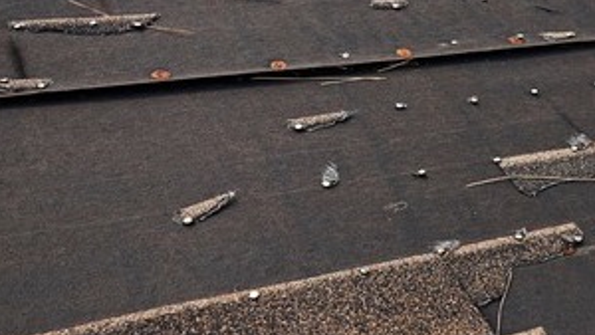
How far is the roof debris at pixel (x=86, y=24) from me, looking through this camera? Answer: The camera is 2.56 metres from the roof debris at pixel (x=86, y=24).
Quick one: depth of point (x=221, y=240)? Answer: I'd estimate 2.22 metres.
Camera-to-point (x=296, y=177) range? Answer: The camera is 2.35 metres from point (x=296, y=177).
What's the z-distance of point (x=250, y=250) from the camera? Answer: Depth: 2.21 metres.
